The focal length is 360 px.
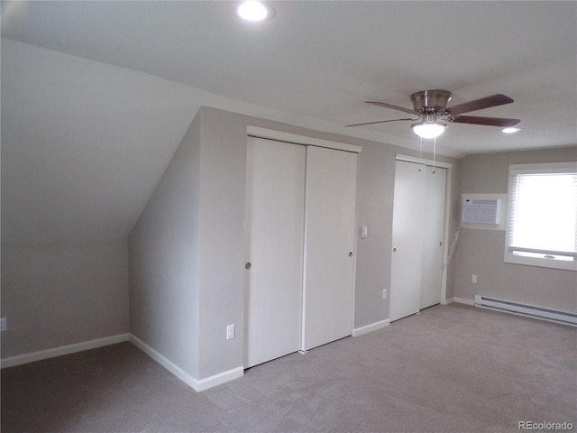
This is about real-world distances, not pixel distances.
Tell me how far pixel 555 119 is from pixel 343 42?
8.20 feet

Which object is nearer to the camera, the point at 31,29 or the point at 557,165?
the point at 31,29

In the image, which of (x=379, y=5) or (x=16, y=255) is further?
(x=16, y=255)

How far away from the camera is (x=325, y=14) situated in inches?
59.5

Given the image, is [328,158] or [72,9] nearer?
[72,9]

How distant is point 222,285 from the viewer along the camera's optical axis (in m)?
2.86

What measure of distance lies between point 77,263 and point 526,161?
5.54m

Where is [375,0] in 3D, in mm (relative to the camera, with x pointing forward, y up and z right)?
(1391, 832, 335)

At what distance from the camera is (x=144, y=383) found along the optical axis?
2867mm

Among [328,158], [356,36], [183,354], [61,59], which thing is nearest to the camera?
[356,36]

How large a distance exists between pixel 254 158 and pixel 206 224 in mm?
730

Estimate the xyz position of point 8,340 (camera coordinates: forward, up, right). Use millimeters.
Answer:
(3086, -1060, -2394)

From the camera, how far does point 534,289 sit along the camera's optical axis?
4816mm

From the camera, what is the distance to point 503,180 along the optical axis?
5074 millimetres

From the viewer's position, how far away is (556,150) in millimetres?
4617

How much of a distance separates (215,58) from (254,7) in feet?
2.03

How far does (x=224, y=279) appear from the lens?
2871 mm

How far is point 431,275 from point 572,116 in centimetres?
275

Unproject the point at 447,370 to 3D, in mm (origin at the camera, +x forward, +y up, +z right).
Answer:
(3223, -1373, 1421)

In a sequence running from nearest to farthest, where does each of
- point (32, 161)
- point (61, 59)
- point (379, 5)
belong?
1. point (379, 5)
2. point (61, 59)
3. point (32, 161)

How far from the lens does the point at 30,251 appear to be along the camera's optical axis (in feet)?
10.4

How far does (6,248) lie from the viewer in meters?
3.07

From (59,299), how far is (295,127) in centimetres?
270
